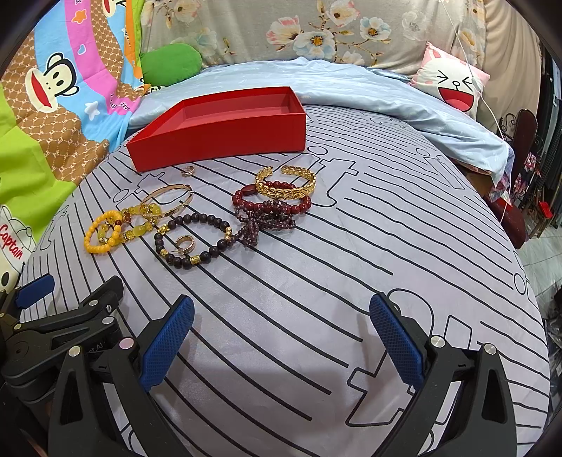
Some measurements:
**Along the viewing direction, how far away is the surface at (339, 383)? Use a full sentence.**
As far as I can tell, the surface at (339, 383) is 10 centimeters from the camera.

**Along the viewing direction, how far away is the surface at (369, 409)? Use a full sentence.**
As far as I can tell, the surface at (369, 409) is 8 centimeters from the camera.

**Along the viewing direction, how far away is the surface at (304, 238)? Use a full sentence.**
As far as I can tell, the surface at (304, 238) is 17 centimeters from the camera.

**Along the viewing direction, how far away is the surface at (363, 63)? Use a full sentence.**
As far as I can tell, the surface at (363, 63) is 86 centimeters from the camera.

